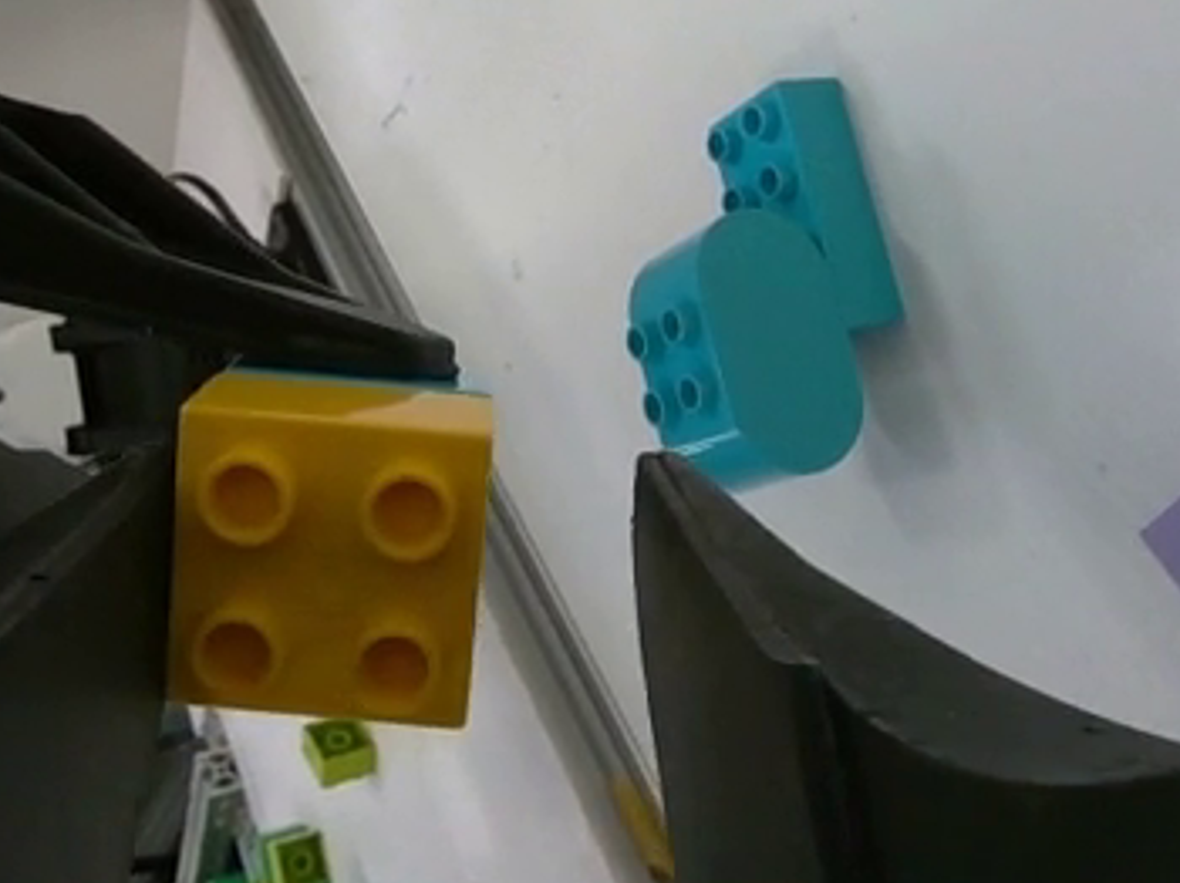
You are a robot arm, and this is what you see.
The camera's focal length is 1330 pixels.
Would pulling the yellow brick near x=332, y=497 to the left bring it closer to the centre of the photo? Answer: no
Swinging the camera to the right, is the yellow brick near x=332, y=497 lost from view earlier or later than the middle of the current shot? Answer: earlier
